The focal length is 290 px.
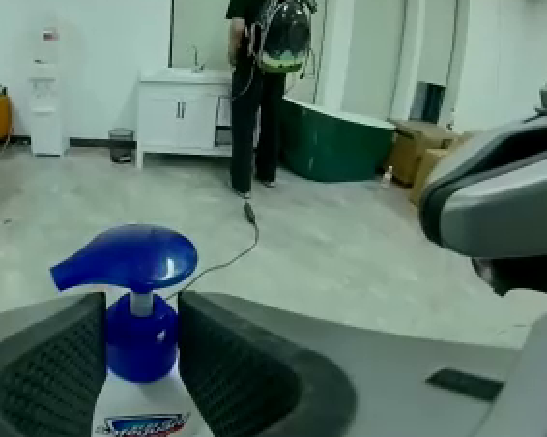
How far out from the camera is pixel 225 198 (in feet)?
7.347

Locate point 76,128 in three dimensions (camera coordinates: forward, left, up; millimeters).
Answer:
(2419, 1965, 895)

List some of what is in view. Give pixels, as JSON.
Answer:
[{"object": "bottle", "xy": [142, 436]}]

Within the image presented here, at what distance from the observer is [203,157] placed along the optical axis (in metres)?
2.841

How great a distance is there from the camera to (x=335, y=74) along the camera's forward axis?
3163mm

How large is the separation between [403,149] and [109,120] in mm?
3012

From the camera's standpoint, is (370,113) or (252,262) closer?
(252,262)

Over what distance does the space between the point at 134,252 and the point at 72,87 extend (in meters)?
3.092

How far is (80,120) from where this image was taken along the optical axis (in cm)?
239.6

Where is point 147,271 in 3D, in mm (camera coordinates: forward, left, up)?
(100, 43, -21)

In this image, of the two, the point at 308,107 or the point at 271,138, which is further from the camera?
the point at 308,107

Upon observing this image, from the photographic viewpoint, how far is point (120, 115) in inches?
99.76

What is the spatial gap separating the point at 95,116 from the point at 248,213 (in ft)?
6.163

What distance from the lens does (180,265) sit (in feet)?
0.352

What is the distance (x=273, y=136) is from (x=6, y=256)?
2.019 metres

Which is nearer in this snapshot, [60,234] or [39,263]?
[39,263]

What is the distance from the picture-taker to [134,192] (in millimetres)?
1996

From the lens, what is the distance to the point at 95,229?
1539mm
